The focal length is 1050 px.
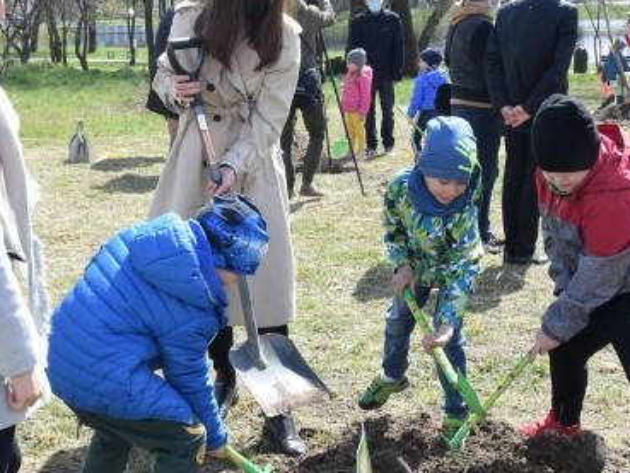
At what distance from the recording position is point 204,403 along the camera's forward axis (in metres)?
2.95

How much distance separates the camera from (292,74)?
3.90 metres

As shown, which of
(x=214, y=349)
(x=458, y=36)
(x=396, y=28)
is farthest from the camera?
(x=396, y=28)

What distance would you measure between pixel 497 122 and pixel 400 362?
3161 mm

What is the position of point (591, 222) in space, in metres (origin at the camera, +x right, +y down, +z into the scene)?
(0.87, -0.04, 3.30)

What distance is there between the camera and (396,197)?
395cm

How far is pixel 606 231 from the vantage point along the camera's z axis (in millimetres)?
3272

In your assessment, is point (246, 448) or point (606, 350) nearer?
point (246, 448)

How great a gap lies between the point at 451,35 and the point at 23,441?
14.0 feet

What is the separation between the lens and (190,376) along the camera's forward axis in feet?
9.53

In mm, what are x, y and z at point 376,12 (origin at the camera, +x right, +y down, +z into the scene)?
(659, -2389, 11439)

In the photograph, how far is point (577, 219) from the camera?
11.0 feet

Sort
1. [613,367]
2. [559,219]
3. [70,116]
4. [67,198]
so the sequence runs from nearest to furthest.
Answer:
1. [559,219]
2. [613,367]
3. [67,198]
4. [70,116]

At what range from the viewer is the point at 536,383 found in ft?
15.6

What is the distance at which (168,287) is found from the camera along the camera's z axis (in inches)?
111

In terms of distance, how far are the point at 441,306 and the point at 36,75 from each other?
23955mm

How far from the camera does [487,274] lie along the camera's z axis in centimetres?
682

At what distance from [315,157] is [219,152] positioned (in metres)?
5.74

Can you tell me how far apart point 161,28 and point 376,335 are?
2.22m

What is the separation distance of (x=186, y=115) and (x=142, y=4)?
34.8 m

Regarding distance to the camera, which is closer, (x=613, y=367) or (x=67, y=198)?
(x=613, y=367)

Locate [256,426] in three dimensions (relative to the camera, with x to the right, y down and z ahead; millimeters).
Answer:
(-238, 777, 4263)
